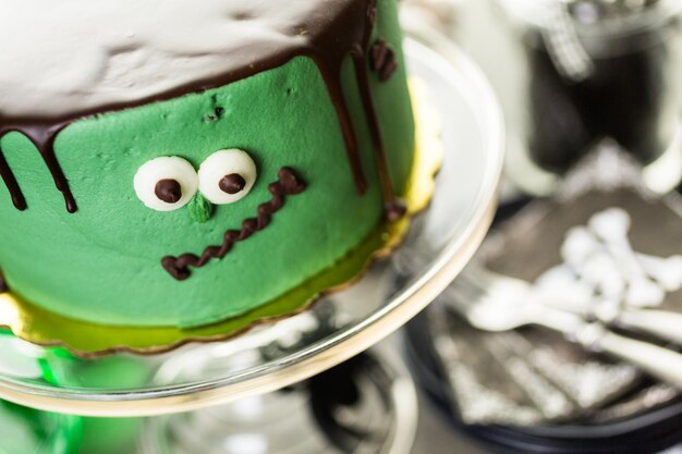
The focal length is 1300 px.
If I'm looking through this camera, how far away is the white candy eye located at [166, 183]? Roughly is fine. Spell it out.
Forty-eight centimetres.

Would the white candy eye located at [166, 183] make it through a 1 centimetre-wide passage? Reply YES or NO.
NO.

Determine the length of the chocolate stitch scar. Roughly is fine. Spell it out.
Six centimetres.

